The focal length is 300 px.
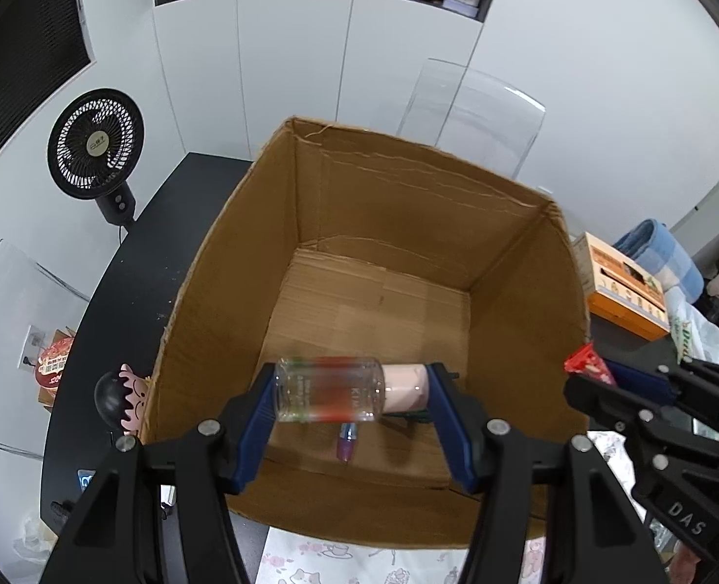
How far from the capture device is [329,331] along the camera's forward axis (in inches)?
14.67

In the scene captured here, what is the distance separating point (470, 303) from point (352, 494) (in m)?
0.30

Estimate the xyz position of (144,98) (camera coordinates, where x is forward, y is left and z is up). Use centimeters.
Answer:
(87.4, 95.8, 87.3)

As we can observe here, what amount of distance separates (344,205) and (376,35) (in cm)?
87.1

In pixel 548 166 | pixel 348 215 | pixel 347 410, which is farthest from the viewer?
pixel 548 166

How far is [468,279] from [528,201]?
0.16m

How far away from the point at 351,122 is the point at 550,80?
82.2 cm

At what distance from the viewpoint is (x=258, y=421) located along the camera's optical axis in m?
0.09

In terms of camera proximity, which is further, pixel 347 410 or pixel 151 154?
pixel 151 154

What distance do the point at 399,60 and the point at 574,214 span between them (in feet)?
3.62

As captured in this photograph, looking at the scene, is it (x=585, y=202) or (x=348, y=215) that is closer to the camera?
(x=348, y=215)

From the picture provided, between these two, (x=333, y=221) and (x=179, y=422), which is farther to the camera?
(x=333, y=221)

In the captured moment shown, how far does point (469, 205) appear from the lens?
0.962 feet

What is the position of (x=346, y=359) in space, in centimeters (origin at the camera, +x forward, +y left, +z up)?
(11.7, 0.5, -2.7)

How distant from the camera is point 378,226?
1.192 ft

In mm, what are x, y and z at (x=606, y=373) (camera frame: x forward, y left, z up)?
(113, -128, -42)

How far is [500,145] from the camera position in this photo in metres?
0.92

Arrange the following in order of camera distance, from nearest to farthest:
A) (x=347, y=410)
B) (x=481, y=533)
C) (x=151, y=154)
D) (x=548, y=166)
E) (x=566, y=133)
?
(x=481, y=533) → (x=347, y=410) → (x=566, y=133) → (x=548, y=166) → (x=151, y=154)

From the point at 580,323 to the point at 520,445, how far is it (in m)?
0.18

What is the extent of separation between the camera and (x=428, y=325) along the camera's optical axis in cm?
39.5

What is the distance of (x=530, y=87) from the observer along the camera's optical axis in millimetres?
763

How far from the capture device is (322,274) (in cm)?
40.5

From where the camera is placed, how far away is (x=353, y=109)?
1.04 m
